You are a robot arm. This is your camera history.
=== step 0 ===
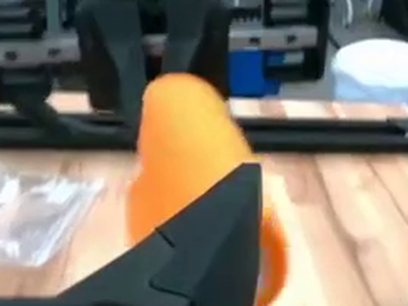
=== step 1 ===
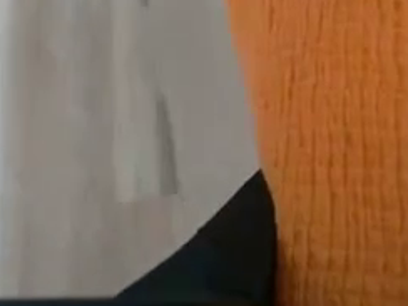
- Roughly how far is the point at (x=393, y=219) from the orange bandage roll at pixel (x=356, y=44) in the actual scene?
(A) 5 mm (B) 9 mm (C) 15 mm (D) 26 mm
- D
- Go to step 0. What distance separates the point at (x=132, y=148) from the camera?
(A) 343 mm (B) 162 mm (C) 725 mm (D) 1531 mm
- C
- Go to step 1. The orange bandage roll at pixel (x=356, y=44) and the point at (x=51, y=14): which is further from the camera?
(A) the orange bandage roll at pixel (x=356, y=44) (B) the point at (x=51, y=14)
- B
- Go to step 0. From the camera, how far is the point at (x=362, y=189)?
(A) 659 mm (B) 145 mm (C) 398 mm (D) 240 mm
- A
